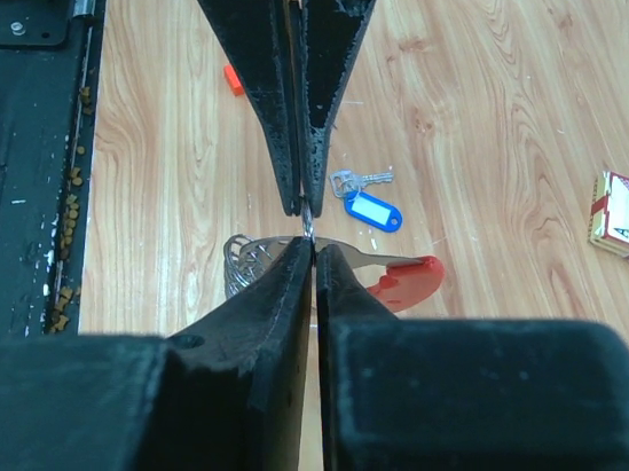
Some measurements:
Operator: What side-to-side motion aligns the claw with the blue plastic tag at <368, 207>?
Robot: Best guess: 32 mm right.
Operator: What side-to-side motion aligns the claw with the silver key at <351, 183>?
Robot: Best guess: 19 mm right.
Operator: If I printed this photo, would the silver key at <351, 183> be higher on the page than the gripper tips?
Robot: Yes.
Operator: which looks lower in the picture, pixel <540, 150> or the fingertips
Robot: In the picture, the fingertips appear lower than pixel <540, 150>.
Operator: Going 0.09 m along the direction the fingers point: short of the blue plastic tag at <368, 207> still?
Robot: Yes
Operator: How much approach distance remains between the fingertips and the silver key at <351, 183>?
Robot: Estimated 180 mm.
